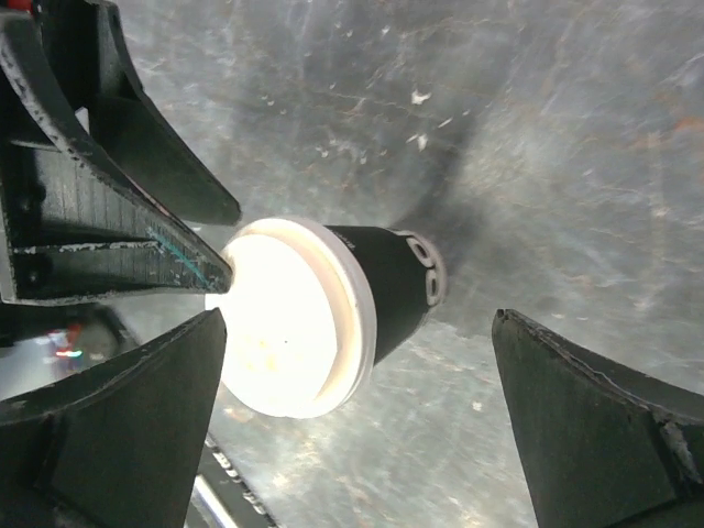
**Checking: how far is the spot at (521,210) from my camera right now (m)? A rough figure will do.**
around 0.25 meters

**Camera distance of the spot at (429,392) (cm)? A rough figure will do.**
around 30 centimeters

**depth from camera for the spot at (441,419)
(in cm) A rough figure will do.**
around 30 centimeters

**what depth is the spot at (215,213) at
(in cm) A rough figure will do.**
around 27 centimeters

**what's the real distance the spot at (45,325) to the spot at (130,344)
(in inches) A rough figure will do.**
around 4 inches

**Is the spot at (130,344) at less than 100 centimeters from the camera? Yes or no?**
yes

